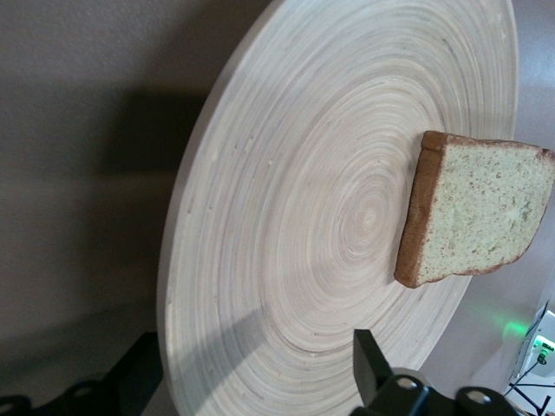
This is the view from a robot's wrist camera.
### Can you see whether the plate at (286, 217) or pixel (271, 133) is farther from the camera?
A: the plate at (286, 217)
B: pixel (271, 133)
A

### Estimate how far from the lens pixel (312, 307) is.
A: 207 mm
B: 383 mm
A

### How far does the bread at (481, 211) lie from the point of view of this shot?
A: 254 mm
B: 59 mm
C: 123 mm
A

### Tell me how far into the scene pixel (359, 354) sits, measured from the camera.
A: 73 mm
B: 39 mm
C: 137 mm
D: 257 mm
C

